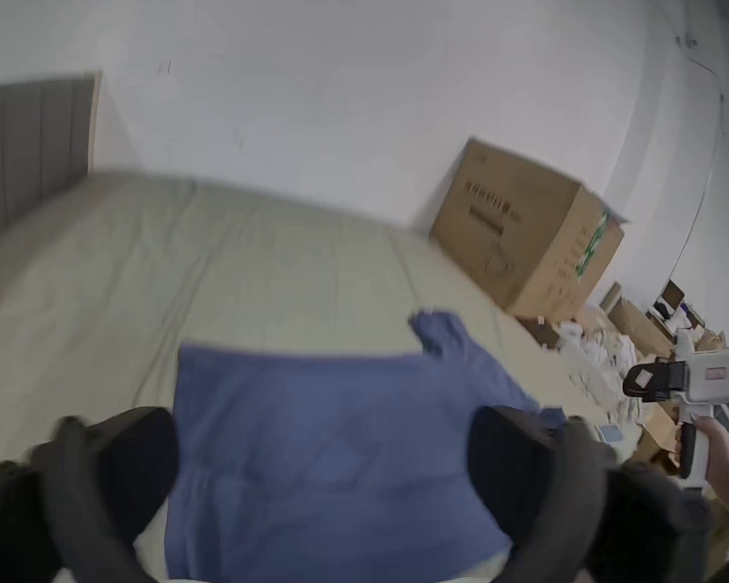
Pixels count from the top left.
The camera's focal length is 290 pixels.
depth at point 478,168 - 42.5in.
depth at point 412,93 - 36.8in.
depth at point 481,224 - 41.5in.
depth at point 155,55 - 21.7in.
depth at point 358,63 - 31.9in.
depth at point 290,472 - 10.5in.
